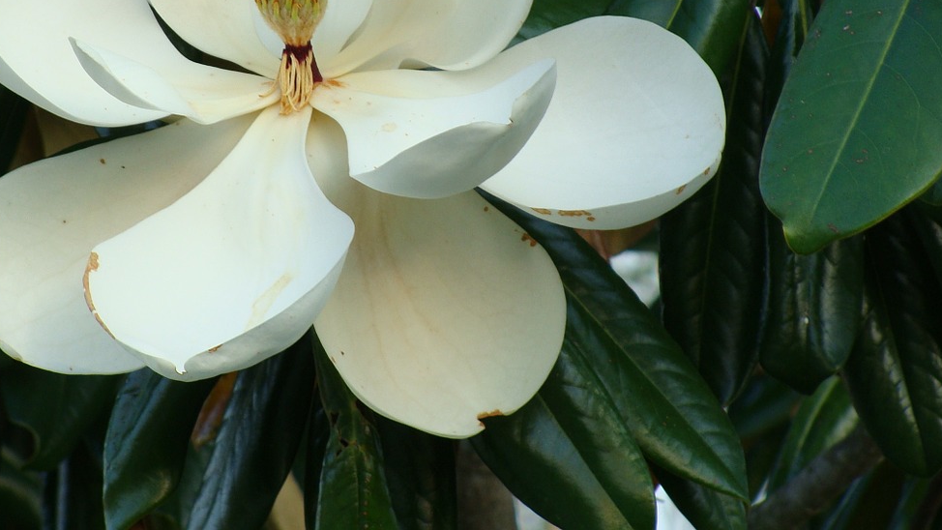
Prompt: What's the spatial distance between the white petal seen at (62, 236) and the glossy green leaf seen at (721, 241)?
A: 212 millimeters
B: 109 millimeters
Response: A

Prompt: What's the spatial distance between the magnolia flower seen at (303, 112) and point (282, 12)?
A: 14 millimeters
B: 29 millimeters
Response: B

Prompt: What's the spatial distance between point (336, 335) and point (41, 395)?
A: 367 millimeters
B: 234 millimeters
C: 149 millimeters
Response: B

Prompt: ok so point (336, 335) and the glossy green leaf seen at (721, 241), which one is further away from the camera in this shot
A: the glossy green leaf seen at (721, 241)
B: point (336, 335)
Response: A

